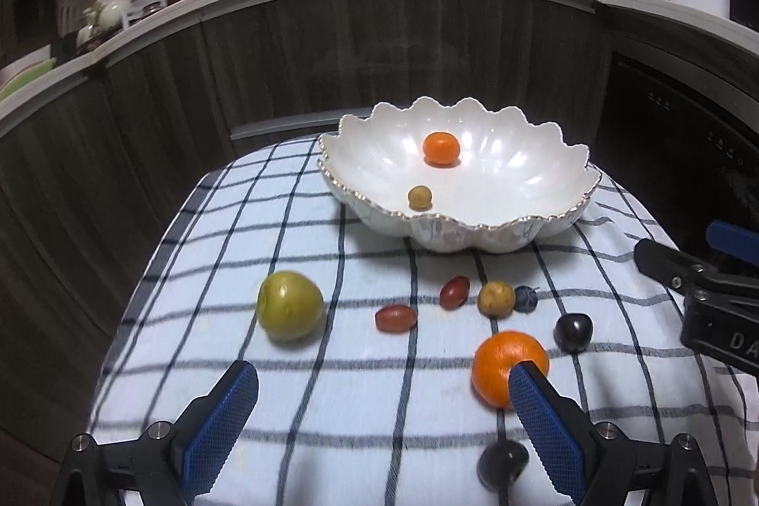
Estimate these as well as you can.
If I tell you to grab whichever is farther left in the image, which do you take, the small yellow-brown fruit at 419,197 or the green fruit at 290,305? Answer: the green fruit
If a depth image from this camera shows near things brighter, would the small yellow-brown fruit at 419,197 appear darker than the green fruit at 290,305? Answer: yes
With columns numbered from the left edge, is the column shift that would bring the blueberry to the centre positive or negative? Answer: negative
